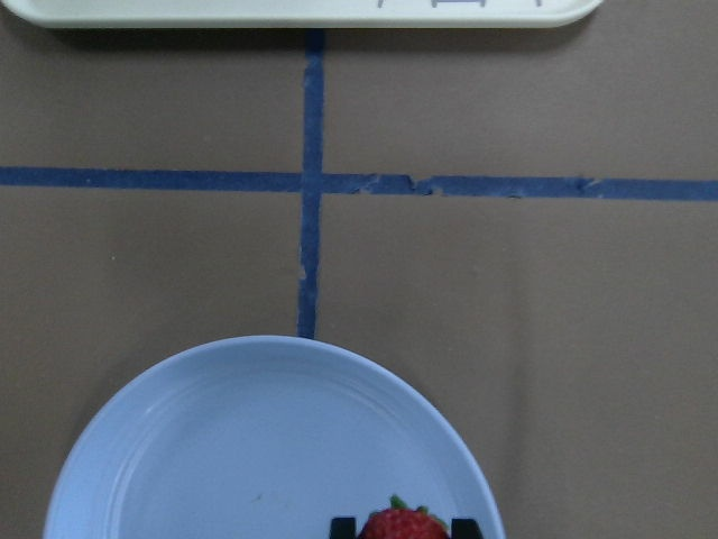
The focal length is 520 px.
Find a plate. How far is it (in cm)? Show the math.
Location: (268, 449)
Edge pixels: (80, 437), (459, 437)
Apparent span = 459 - 80 = 379 px
Actual span ≈ 16.6 cm
Distance = focal length * actual span / apparent span = 520 * 16.6 / 379 = 22.8 cm
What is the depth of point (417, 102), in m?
0.251
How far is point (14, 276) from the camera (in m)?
0.261
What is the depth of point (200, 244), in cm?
25.5
